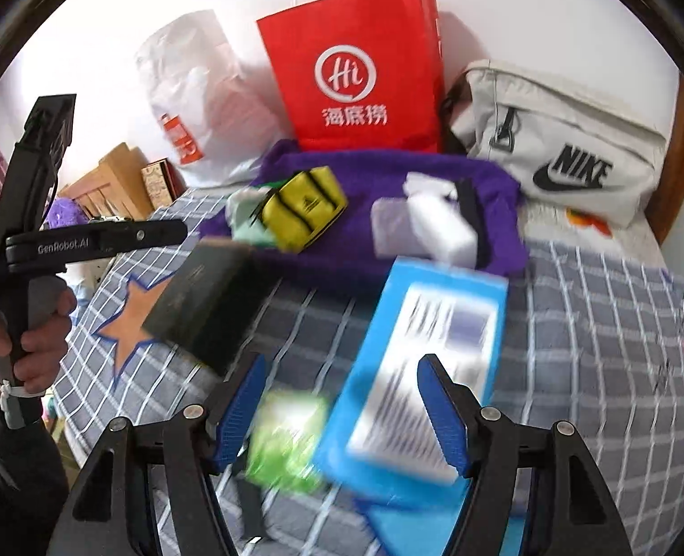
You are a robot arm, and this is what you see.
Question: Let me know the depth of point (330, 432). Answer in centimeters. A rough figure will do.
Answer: 14 cm

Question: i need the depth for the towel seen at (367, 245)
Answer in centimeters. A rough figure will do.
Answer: 29 cm

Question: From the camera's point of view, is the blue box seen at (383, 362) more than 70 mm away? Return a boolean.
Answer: True

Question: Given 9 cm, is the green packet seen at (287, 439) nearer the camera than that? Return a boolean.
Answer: False

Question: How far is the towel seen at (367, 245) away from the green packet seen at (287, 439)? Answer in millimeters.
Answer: 201 mm

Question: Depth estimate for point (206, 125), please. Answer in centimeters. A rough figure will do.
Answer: 33 cm

